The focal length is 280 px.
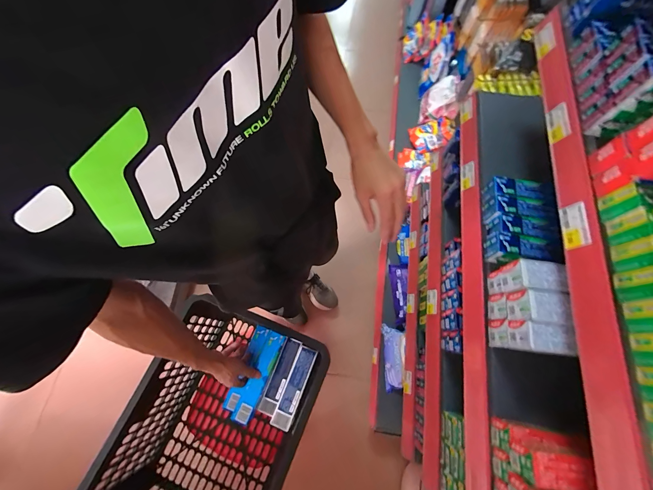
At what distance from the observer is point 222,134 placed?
0.22 m

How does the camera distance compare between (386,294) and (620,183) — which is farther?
(386,294)

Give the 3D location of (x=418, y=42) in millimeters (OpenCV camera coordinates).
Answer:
(543, -1194, 1631)

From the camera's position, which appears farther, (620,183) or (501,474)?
(501,474)

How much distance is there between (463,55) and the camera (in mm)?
1310

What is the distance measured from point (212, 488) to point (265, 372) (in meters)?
0.38

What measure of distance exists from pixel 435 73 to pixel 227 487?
6.343 ft

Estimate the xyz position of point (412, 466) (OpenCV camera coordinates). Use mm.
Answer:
(289, 748, 932)

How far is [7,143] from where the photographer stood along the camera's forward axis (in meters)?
0.13

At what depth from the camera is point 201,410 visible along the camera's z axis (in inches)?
30.11

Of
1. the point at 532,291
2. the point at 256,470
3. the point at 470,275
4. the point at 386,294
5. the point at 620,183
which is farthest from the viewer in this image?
the point at 386,294

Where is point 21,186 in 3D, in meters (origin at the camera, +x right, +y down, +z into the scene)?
(-0.159, -0.030, 0.144)

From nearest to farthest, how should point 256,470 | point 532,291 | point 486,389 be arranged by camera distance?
point 532,291
point 486,389
point 256,470

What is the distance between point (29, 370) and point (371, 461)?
1.21m

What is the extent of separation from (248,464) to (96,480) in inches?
13.37

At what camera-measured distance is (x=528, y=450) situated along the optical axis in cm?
35.4

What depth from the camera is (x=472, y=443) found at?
1.505ft

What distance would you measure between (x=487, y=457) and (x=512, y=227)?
14.91 inches

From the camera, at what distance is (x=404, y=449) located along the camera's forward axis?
79.8 centimetres

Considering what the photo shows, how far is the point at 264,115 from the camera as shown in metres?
0.24

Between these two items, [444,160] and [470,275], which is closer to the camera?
[470,275]

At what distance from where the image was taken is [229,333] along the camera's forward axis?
32.64 inches

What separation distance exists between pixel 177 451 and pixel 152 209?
826mm
